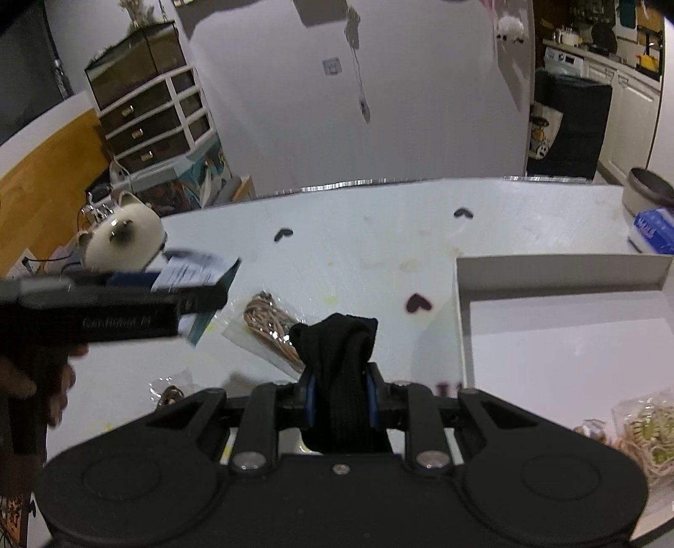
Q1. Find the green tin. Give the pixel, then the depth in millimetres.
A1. There isn't a green tin in this view.

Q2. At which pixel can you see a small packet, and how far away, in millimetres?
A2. (171, 390), 282 millimetres

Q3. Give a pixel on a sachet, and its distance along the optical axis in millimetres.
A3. (190, 270), 202 millimetres

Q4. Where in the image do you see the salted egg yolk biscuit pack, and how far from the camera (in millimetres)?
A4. I can't find the salted egg yolk biscuit pack in this picture.

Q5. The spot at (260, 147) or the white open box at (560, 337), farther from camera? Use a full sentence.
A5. Of the spot at (260, 147) and the white open box at (560, 337), the more remote from the camera is the spot at (260, 147).

